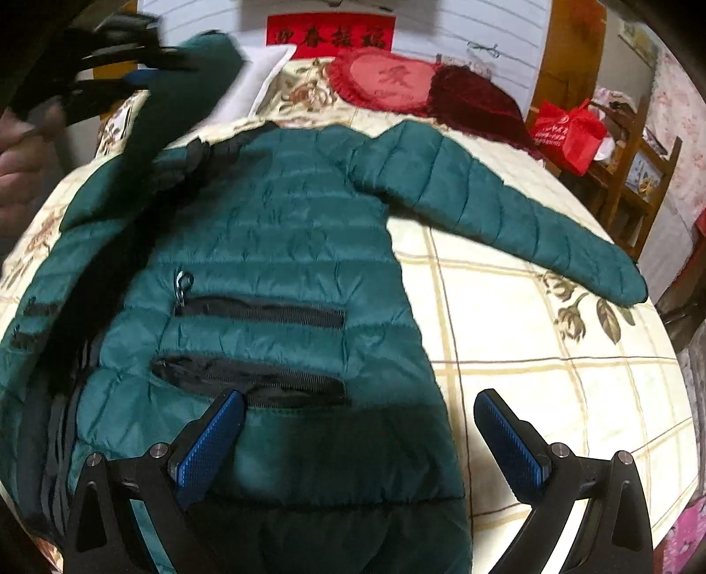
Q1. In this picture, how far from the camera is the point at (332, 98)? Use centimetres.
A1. The depth is 74 cm.

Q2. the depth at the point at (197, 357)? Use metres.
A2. The camera is 0.13 m from the point at (197, 357).

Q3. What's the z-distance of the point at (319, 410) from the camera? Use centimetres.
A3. Looks like 12 cm.

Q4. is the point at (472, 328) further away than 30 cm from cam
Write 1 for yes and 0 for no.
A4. 0

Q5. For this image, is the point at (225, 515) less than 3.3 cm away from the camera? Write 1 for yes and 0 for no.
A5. 0

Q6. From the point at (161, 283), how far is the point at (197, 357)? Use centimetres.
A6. Looks like 7 cm.

